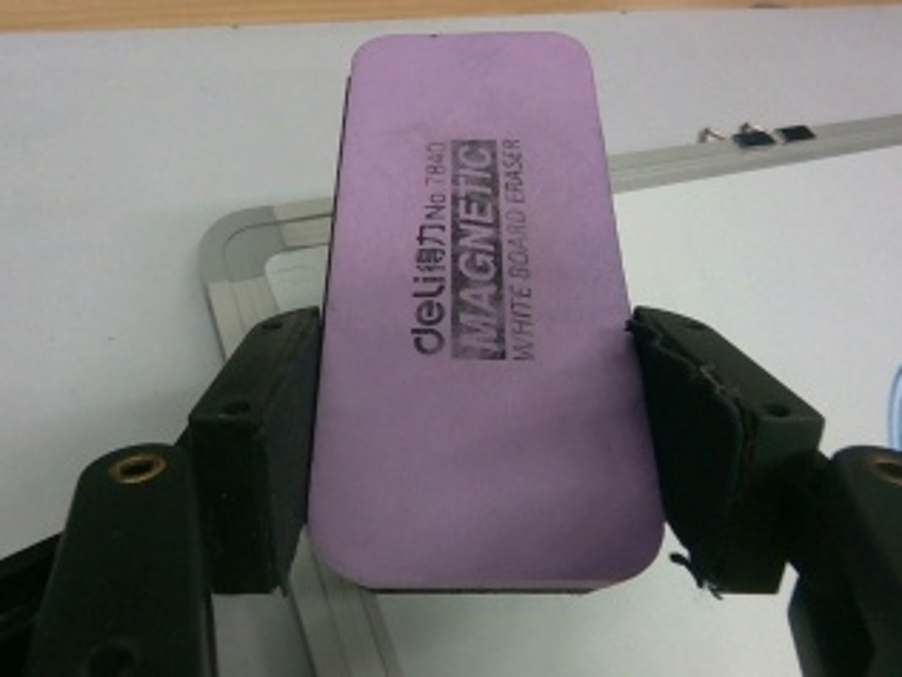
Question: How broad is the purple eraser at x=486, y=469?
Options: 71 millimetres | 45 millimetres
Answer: 45 millimetres

